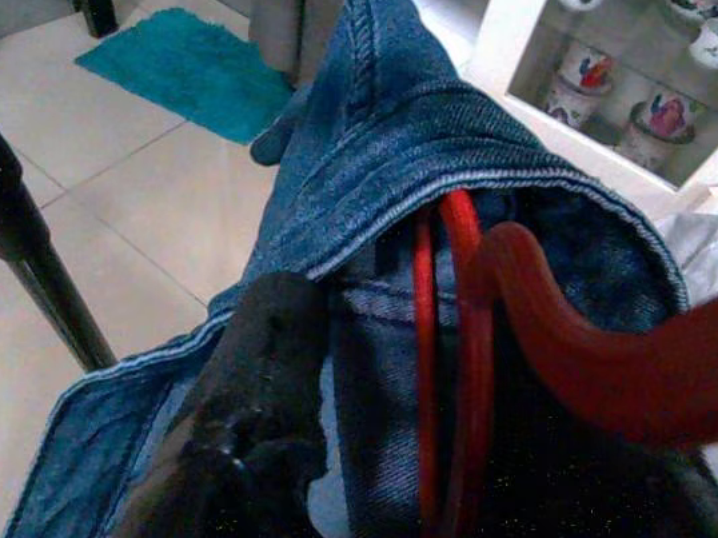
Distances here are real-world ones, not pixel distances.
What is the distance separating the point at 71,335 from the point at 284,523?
12.67 inches

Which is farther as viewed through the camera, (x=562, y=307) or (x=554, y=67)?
(x=554, y=67)

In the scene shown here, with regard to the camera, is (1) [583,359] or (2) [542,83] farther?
(2) [542,83]

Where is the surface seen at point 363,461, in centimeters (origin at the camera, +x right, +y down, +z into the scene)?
(0.1, 3.8, 10.7)

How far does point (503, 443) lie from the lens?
0.252 ft

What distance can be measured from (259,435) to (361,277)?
0.056 m

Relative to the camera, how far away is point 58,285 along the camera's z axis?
0.298 metres

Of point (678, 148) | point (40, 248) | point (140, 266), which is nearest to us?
point (40, 248)

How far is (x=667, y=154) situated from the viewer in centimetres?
61.4

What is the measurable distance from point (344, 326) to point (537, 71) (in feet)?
2.149

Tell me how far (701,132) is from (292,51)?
80.9 cm

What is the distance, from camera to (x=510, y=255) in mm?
69

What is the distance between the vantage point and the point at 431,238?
0.107 m

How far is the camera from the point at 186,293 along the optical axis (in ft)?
3.163

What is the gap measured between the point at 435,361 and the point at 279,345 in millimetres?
41

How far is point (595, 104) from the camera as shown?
658mm

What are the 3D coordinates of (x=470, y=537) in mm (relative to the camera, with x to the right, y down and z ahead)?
(17, 40, 81)

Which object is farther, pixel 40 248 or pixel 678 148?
pixel 678 148

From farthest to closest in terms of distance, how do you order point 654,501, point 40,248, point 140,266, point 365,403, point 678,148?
point 140,266, point 678,148, point 40,248, point 365,403, point 654,501

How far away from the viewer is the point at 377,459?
10.6cm

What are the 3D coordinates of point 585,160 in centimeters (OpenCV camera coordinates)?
(28.4, -13.6, 66.2)

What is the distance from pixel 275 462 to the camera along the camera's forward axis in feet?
0.201

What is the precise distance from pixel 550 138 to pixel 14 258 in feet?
1.977
